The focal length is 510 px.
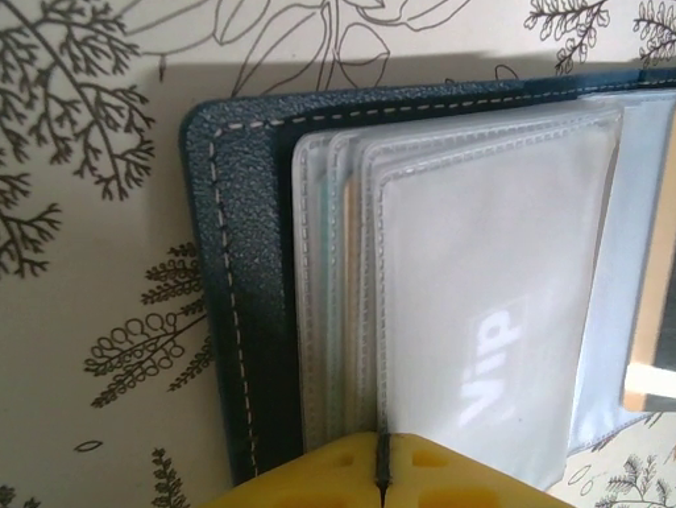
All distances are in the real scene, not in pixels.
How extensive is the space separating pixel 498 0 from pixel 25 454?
101mm

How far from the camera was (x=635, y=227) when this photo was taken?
0.390 ft

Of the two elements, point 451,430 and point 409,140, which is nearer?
point 409,140

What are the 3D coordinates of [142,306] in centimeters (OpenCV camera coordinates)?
(-2.7, 0.7, 7.3)

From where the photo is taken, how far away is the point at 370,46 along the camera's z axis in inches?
3.10

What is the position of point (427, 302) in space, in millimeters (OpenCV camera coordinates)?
(15, 8, 82)

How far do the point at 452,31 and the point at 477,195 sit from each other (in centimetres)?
2.8

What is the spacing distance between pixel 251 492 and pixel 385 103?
0.060 metres

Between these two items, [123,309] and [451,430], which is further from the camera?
[451,430]

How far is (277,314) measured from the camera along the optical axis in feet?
0.257

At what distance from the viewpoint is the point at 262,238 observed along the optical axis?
7.4 centimetres

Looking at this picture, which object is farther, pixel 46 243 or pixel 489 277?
pixel 489 277

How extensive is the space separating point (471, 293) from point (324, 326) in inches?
1.06

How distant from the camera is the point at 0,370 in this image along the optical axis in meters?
0.066

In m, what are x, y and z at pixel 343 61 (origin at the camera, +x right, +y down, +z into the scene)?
(0.001, -0.029, 0.077)

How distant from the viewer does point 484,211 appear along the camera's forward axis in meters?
0.083

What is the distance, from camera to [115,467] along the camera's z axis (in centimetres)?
7.8

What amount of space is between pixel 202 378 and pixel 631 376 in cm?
11.7

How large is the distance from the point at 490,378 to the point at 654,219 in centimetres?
6.2

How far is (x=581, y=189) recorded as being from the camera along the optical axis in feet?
0.317

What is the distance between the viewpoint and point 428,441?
0.085 meters
